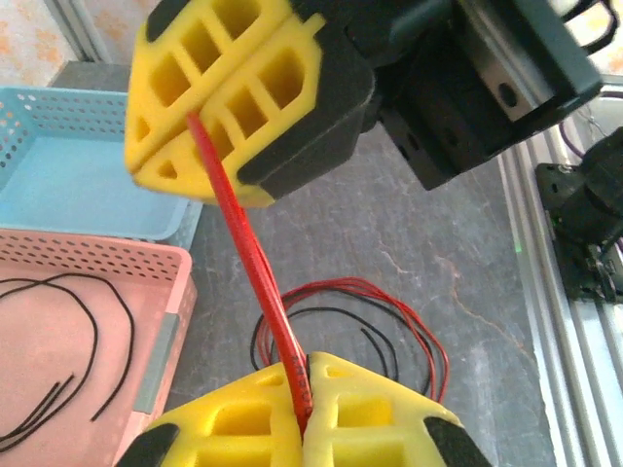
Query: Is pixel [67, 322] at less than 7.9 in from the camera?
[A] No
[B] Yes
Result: [A] No
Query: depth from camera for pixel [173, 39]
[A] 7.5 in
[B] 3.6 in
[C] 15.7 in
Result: [B] 3.6 in
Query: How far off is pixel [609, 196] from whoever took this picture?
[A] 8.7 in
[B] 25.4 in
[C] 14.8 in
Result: [C] 14.8 in
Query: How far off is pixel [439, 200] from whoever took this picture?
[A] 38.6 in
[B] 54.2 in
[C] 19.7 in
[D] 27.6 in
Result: [C] 19.7 in
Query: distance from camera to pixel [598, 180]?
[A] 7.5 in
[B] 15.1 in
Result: [B] 15.1 in
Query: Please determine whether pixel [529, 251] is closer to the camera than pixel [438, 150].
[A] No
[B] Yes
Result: [A] No
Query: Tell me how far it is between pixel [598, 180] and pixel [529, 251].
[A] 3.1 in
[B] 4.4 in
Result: [B] 4.4 in
